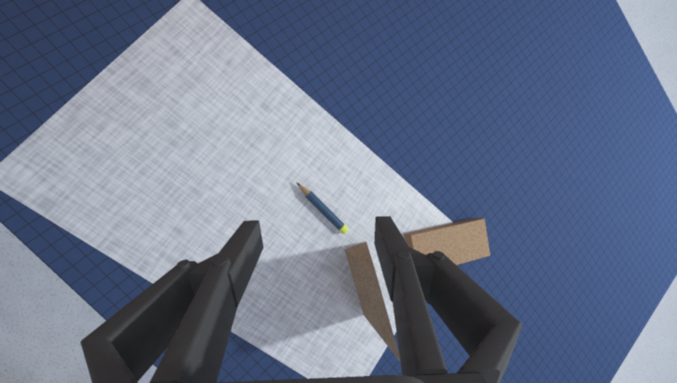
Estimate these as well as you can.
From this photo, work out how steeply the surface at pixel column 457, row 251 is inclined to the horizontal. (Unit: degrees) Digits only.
0
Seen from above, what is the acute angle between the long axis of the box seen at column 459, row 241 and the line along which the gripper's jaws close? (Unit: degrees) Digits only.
7
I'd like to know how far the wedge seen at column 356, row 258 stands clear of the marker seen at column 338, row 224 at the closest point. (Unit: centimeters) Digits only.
2.3
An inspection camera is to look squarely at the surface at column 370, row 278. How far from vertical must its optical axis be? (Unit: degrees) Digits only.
90
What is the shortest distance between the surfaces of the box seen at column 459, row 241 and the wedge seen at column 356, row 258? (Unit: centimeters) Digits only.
5.4
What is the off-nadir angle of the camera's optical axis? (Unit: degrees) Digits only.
15
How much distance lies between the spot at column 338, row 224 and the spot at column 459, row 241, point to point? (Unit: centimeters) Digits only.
19.3
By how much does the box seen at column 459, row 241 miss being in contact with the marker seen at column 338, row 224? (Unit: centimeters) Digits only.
9.2
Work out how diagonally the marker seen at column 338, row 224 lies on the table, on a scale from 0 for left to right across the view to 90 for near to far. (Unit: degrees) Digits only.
44
